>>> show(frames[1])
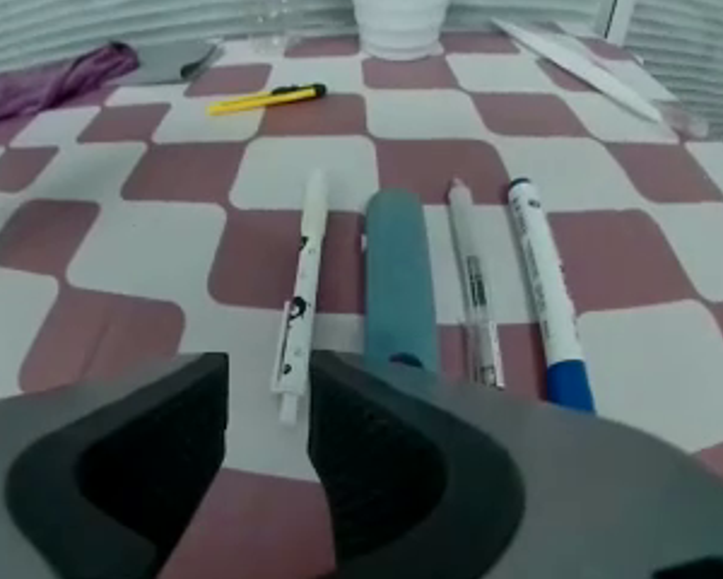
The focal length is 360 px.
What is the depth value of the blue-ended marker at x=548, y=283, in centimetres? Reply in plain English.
From the lens, the blue-ended marker at x=548, y=283 is about 17.0cm away.

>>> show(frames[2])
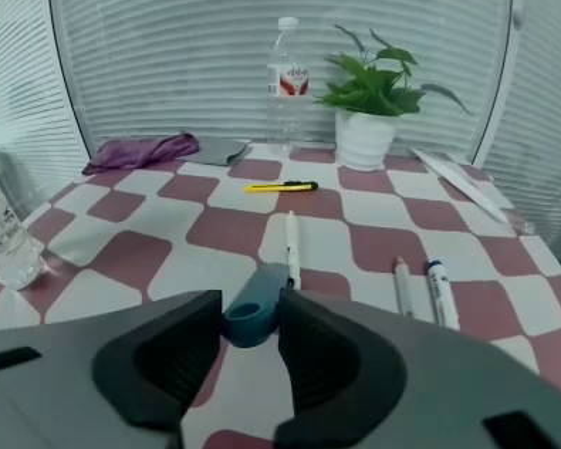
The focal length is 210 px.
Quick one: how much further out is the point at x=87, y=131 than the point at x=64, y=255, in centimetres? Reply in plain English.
Measured from the camera, the point at x=87, y=131 sits behind the point at x=64, y=255 by 27.0cm.

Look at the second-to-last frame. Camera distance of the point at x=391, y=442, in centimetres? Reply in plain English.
The distance from the camera to the point at x=391, y=442 is 8.4cm.

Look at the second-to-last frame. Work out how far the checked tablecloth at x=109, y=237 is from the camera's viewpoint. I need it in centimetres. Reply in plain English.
The checked tablecloth at x=109, y=237 lies at roughly 19.0cm from the camera.

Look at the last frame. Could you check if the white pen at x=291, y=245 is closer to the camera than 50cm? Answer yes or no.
yes

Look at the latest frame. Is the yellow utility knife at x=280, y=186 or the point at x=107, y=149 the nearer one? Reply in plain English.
Comparing the yellow utility knife at x=280, y=186 and the point at x=107, y=149, the smaller distance from the camera belongs to the yellow utility knife at x=280, y=186.

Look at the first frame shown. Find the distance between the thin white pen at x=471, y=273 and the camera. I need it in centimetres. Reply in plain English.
The camera is separated from the thin white pen at x=471, y=273 by 18.3cm.

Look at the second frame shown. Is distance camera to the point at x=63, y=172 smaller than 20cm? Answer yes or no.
no

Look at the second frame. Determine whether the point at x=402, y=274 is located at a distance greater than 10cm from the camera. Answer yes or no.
yes

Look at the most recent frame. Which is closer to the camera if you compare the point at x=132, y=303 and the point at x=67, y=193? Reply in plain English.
The point at x=132, y=303 and the point at x=67, y=193 differ in depth, and the closer of them is the point at x=132, y=303.

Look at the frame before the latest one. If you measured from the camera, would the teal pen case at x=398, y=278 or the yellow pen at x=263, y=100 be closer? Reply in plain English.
Depth-wise, of the teal pen case at x=398, y=278 and the yellow pen at x=263, y=100, the nearer is the teal pen case.

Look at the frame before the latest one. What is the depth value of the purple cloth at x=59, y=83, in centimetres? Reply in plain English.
Along the camera's viewing axis, the purple cloth at x=59, y=83 is 26.1cm out.

